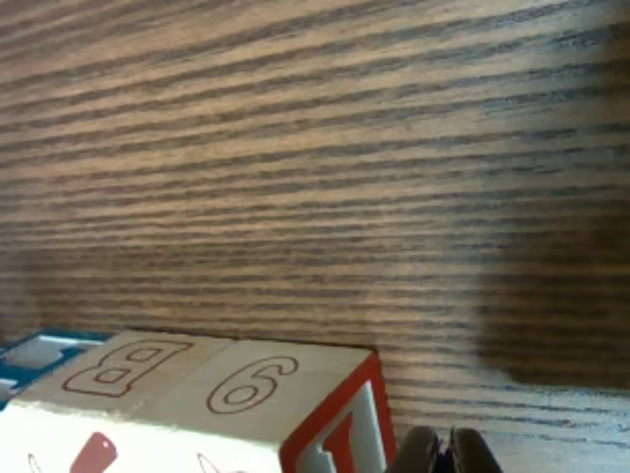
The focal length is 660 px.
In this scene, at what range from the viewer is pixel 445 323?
10.8 cm

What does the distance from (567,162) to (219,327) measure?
78 millimetres

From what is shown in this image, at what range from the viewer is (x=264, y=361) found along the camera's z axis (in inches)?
4.85

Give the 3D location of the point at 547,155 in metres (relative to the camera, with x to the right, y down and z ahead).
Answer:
(0.033, -0.011, 0.090)

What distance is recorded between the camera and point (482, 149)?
0.311ft

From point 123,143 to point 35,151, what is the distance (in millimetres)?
26

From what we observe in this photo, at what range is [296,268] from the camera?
0.122m

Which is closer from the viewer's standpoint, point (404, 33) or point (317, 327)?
point (404, 33)

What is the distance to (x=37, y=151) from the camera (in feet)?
0.490

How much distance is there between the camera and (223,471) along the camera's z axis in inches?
4.13

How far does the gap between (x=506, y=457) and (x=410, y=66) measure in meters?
0.068

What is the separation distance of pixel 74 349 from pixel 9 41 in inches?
2.51

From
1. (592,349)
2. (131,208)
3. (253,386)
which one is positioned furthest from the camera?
(131,208)

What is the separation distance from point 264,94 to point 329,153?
1.5cm

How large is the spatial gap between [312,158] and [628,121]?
0.051 metres

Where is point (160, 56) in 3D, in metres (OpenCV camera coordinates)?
(-0.026, -0.032, 0.123)

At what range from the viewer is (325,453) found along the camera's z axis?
4.17 inches

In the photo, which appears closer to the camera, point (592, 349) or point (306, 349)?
point (592, 349)

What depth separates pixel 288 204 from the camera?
0.387 feet

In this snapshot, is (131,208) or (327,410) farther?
(131,208)

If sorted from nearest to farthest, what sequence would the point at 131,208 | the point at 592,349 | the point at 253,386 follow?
1. the point at 592,349
2. the point at 253,386
3. the point at 131,208

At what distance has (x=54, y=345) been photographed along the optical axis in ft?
0.519

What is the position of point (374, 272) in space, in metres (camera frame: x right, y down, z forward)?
(0.010, 0.006, 0.113)
